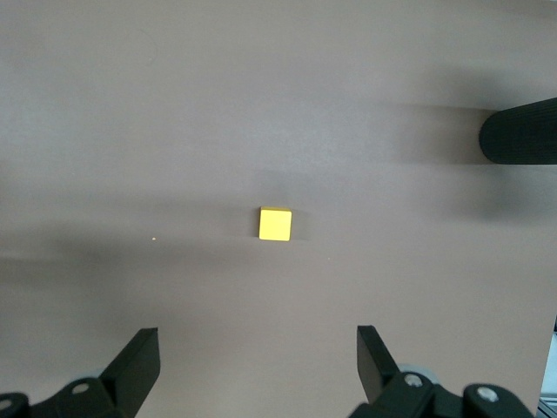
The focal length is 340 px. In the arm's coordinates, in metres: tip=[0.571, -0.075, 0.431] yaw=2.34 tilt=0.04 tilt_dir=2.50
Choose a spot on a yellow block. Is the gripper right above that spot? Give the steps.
Yellow block: pixel (275, 222)
Where the gripper would land: (261, 221)
Error right in the image ≈ 0.023 m
Error up in the image ≈ -0.002 m
Image right, in the arm's axes = (cos(yaw), sin(yaw)) = (cos(2.34), sin(2.34)) = (-0.696, 0.718)
Image up, in the arm's axes = (-sin(yaw), cos(yaw)) = (-0.718, -0.696)
Move = error right × image right + error up × image up = 0.023 × (-0.696, 0.718) + (-0.002) × (-0.718, -0.696) = (-0.015, 0.018) m
Goal = tip + move = (0.571, -0.075) + (-0.015, 0.018) = (0.556, -0.057) m
Length of the move = √((-0.015)² + 0.018²) = 0.023 m
Lined up (within 0.02 m)? 0.023 ≥ 0.02, so no
